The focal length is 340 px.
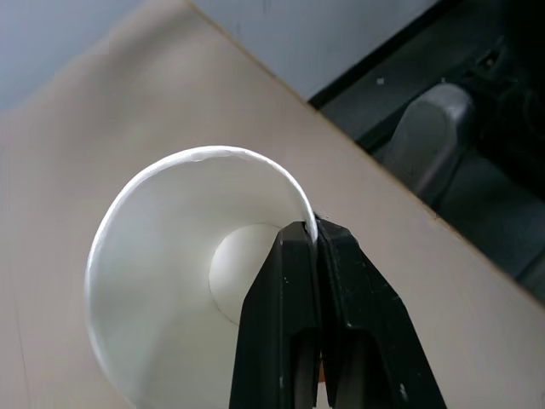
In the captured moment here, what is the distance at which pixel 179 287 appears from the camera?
12.9 cm

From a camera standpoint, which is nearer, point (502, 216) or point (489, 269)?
point (489, 269)

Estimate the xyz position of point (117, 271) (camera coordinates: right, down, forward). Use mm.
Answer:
(-46, 19, 99)

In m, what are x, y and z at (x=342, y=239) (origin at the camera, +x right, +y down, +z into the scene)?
(0.016, 0.008, 0.076)

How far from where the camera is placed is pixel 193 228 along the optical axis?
13.2cm

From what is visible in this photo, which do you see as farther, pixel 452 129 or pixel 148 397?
pixel 452 129

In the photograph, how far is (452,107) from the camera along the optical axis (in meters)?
0.382

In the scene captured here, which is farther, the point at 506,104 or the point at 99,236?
the point at 506,104

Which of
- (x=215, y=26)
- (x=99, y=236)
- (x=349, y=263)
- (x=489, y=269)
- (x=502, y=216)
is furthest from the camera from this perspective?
(x=502, y=216)

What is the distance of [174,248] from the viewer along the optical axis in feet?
0.414

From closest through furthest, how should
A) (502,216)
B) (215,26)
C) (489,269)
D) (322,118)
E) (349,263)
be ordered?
1. (349,263)
2. (489,269)
3. (322,118)
4. (215,26)
5. (502,216)

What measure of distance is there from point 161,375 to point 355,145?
0.884 ft

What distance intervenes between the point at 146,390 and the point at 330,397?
0.162 feet

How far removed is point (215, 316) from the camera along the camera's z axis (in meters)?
0.137

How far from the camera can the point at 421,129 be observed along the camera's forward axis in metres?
0.411

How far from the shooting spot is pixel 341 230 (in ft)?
0.267

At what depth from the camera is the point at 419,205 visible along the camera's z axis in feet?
0.901

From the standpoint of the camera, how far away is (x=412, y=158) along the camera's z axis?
434mm

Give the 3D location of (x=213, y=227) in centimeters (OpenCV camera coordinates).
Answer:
(-2.5, 0.9, 14.1)

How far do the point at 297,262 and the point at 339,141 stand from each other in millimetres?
268

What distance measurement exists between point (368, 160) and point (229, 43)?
237 mm

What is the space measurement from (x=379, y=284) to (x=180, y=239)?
0.275 ft
